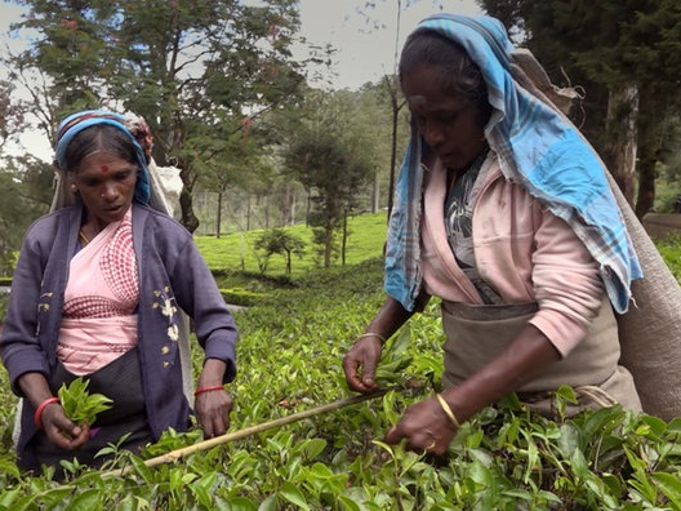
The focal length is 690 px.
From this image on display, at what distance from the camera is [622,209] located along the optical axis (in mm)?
1547

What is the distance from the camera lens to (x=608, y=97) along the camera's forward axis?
1519cm

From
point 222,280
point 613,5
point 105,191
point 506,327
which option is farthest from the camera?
point 222,280

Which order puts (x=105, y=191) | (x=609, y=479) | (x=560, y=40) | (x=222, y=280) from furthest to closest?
(x=222, y=280)
(x=560, y=40)
(x=105, y=191)
(x=609, y=479)

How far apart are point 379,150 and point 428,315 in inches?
1155

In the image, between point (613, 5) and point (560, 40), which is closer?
point (613, 5)

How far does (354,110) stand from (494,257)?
122 ft

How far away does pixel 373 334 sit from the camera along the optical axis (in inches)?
70.7

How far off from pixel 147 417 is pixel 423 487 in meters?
1.00

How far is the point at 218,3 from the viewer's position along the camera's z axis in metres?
12.2

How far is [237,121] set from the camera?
38.3 feet

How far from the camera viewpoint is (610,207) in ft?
4.53

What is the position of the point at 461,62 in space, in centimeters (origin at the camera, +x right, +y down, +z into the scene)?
(24, -39, 141)

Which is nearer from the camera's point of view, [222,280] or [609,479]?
[609,479]

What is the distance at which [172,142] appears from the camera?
12.1 m

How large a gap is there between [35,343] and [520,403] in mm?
1303

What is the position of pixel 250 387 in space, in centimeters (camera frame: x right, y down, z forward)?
(-30, 44, 225)

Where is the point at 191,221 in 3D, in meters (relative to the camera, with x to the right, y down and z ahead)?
(-2.90, -0.67, 13.24)

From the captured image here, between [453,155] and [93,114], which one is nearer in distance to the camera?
[453,155]

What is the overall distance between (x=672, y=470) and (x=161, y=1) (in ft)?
38.7

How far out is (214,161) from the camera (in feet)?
38.3

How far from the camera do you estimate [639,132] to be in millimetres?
11334

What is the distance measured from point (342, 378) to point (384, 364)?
0.13m
